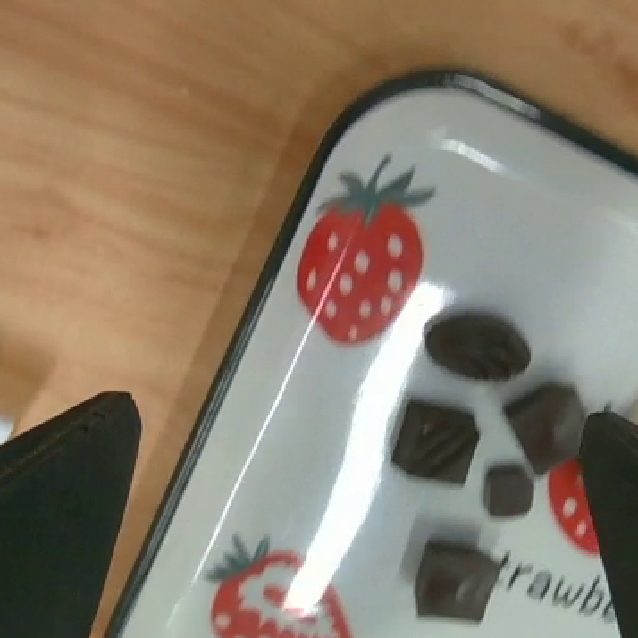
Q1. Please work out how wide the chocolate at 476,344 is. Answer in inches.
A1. 0.9 inches.

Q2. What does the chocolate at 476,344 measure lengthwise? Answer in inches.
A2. 1.4 inches.

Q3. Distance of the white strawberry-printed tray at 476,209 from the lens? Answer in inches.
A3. 10.6 inches.

